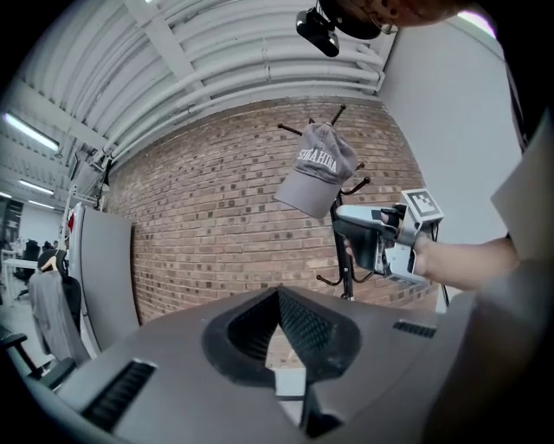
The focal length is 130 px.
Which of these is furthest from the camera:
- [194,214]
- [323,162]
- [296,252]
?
[194,214]

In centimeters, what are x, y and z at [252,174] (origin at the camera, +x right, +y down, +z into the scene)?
(-17.6, -32.0, 86.3)

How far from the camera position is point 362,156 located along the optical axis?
80.0cm

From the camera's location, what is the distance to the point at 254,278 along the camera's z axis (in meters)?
0.740

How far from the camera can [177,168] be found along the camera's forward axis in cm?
97.3

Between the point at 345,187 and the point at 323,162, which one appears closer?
the point at 323,162

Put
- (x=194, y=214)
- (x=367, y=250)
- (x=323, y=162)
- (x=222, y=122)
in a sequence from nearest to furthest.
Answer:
(x=367, y=250), (x=323, y=162), (x=194, y=214), (x=222, y=122)

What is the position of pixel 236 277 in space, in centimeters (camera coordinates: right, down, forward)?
(-25.5, 34.6, 75.4)

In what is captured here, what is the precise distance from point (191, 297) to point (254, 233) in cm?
67.2

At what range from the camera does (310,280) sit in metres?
0.702

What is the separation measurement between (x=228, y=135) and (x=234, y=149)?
0.194 m

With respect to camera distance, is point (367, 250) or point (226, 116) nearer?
point (367, 250)

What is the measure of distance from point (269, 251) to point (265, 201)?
0.313 metres

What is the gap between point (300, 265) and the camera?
72.4 centimetres

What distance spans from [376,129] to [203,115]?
5.634 ft

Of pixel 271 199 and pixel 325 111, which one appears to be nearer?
pixel 271 199

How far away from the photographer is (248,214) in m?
0.814

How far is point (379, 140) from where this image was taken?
0.810 metres

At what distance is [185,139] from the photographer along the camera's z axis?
1.043 metres

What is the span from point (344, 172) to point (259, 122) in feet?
3.488

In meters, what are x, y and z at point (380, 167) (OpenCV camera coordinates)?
(0.746, -0.389, 0.770)

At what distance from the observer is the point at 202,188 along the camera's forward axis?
893mm

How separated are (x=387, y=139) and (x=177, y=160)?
1899 mm
